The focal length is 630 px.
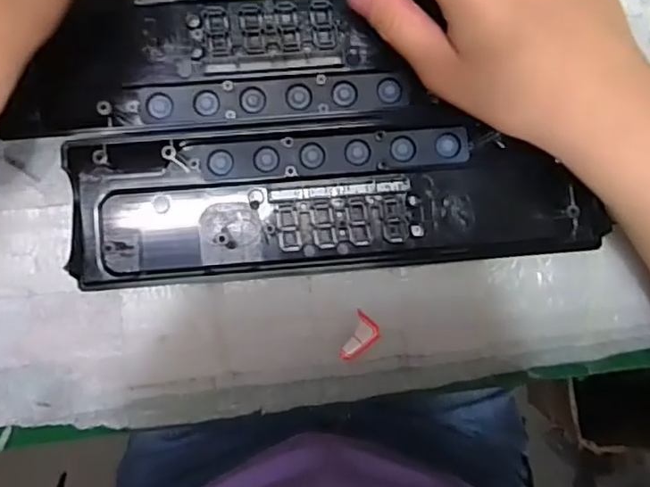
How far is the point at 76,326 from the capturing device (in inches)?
11.77

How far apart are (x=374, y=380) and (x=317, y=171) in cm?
10.6

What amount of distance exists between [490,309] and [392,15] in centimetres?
14.8

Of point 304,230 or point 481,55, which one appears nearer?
point 481,55

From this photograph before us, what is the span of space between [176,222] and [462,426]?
288 millimetres

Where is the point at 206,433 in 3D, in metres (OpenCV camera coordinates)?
(-0.088, 0.140, 0.473)

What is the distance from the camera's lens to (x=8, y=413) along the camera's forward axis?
0.304 metres

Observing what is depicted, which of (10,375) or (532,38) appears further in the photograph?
(10,375)

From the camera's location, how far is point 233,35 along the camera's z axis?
29.0cm

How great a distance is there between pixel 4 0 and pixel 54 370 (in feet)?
0.572

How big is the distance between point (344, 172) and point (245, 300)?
0.078m

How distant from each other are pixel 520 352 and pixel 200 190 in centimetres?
17.5

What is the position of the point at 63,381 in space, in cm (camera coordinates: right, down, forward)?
(-12.5, 6.5, 30.0)

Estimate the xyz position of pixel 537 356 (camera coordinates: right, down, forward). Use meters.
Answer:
(0.105, 0.055, 0.315)

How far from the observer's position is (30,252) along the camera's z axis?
0.968 feet

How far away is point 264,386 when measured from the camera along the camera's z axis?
310mm

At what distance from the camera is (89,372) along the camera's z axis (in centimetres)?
30.1

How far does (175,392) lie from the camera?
0.311m

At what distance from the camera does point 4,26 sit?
0.206m

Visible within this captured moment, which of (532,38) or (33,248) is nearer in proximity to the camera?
(532,38)

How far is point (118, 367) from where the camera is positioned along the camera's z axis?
0.998 ft
